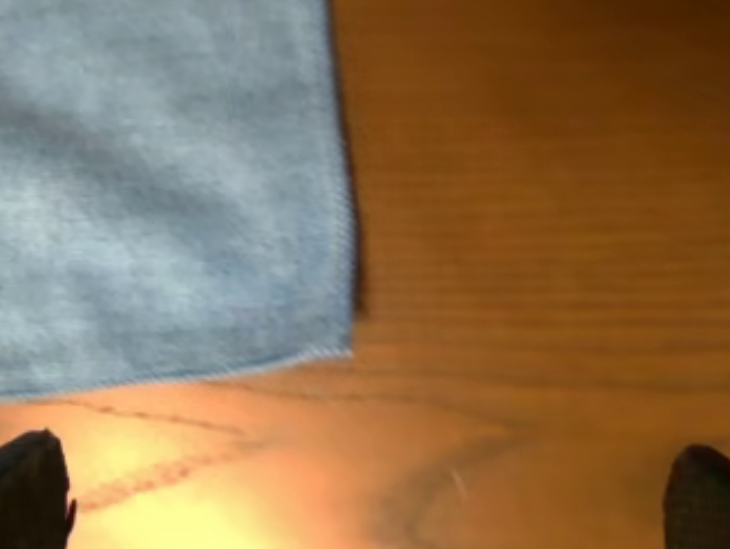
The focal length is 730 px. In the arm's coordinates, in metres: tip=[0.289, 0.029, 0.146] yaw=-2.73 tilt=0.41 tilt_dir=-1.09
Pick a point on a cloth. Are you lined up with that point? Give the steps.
Cloth: pixel (3, 198)
Where the gripper would land: (377, 322)
Gap right in the image: about -0.131 m
Gap up in the image: about 0.042 m
Image right, in the arm's axes = (cos(yaw), sin(yaw)) = (cos(-2.73), sin(-2.73)) = (-0.916, -0.400)
Image up, in the arm's axes = (-sin(yaw), cos(yaw)) = (0.400, -0.916)
Move = gap right * image right + gap up * image up = -0.131 * (-0.916, -0.400) + 0.042 * (0.400, -0.916) = (0.137, 0.014) m
Target = tip + move = (0.289, 0.029) + (0.137, 0.014) = (0.426, 0.043) m
Length of the move = sqrt(0.137^2 + 0.014^2) = 0.138 m
Lined up (within 0.02 m)? 0.138 >= 0.02, so no
